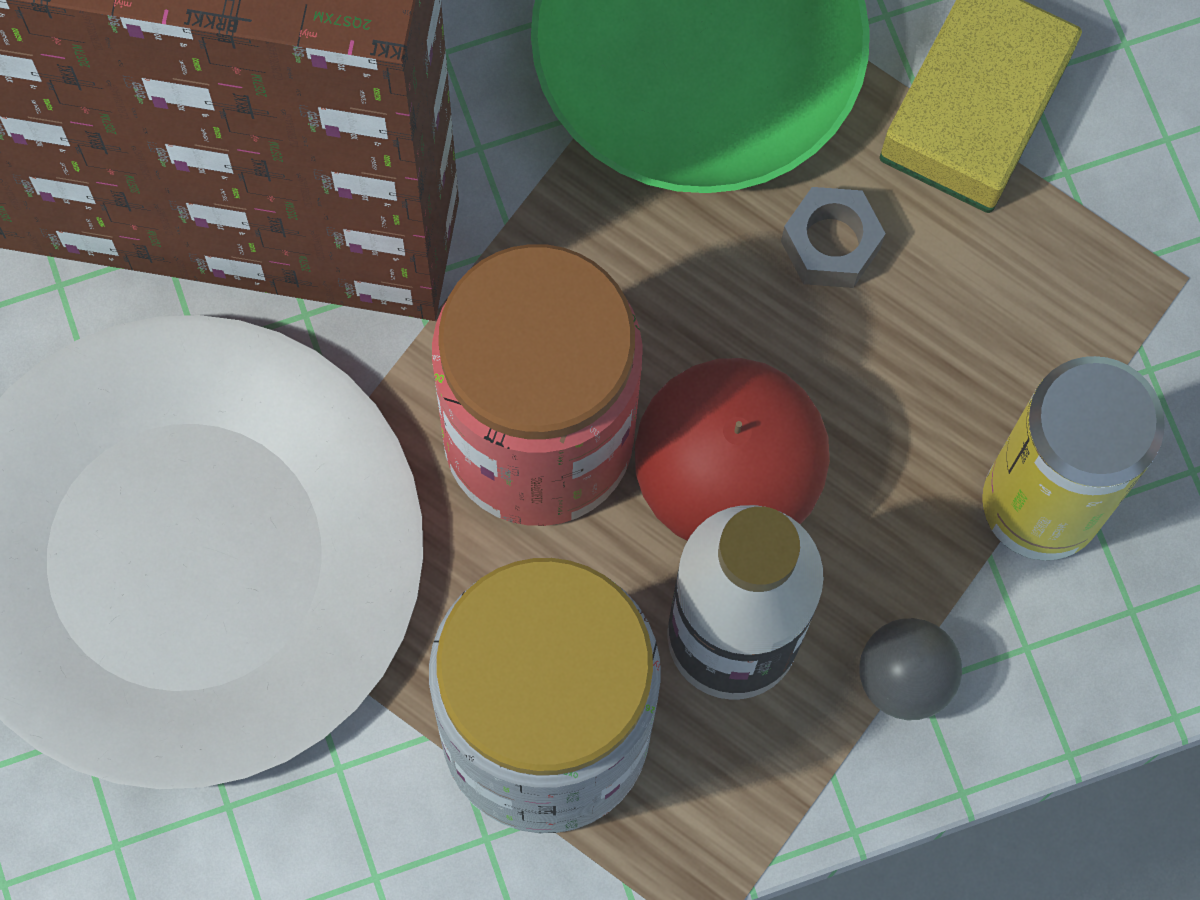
The jar seen at [545, 693] lies at roughly 1.06m from the camera.
From the camera's viewpoint, the farther of the bottle seen at [743, 601] and the nut seen at [840, 210] is the nut.
The distance from the camera to the spot at [604, 671] is 1.07m.
Relative to the camera, the spot at [976, 27] sits at a depth of 1.27m.
The depth of the plate seen at [196, 551] is 1.23m.
The spot at [226, 657] lies at roughly 1.21m from the camera.
The actual distance between the nut seen at [840, 210] and the bottle seen at [743, 601] is close to 0.25m.
The spot at [729, 695] sits 1.21m from the camera.
